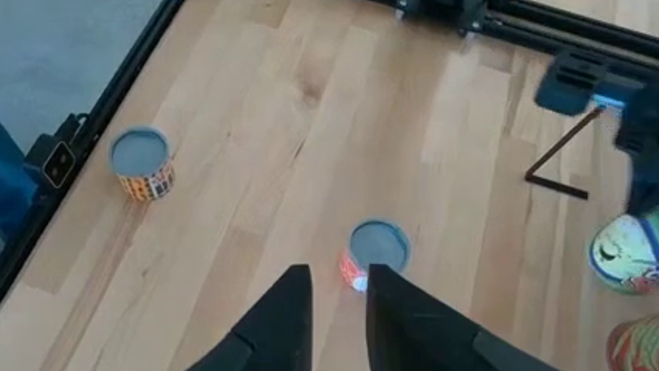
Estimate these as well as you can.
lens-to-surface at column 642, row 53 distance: 78.1 centimeters
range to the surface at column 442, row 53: 73.9 centimeters
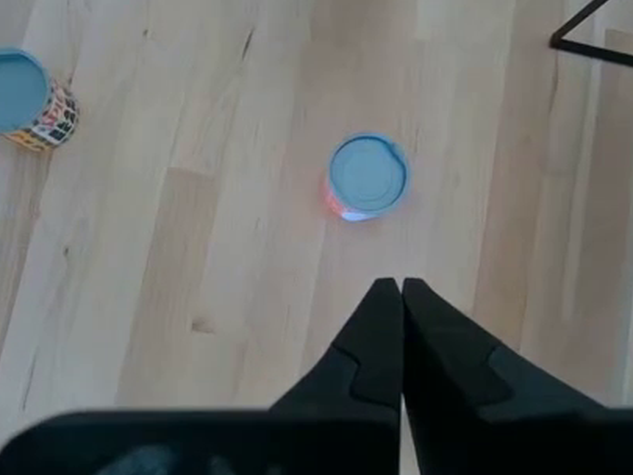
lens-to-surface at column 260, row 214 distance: 43.6 centimeters
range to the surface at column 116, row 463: 3.4 centimeters
